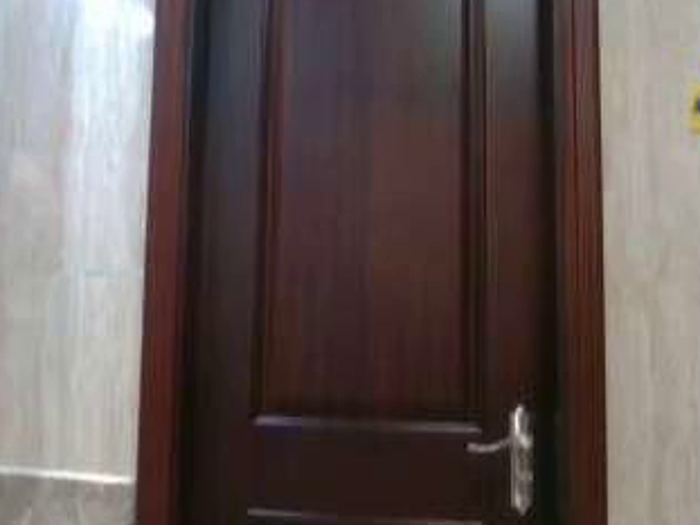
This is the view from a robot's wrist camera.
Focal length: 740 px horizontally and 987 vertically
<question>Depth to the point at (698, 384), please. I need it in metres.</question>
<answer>That's 1.28 m.</answer>
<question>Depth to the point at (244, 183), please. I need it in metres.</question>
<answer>That's 1.43 m.</answer>
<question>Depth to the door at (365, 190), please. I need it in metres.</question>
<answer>That's 1.43 m.</answer>
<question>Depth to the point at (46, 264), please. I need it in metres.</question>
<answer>That's 1.32 m.</answer>
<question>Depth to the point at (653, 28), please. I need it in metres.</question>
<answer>That's 1.38 m.</answer>
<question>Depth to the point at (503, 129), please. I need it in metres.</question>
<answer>That's 1.44 m.</answer>
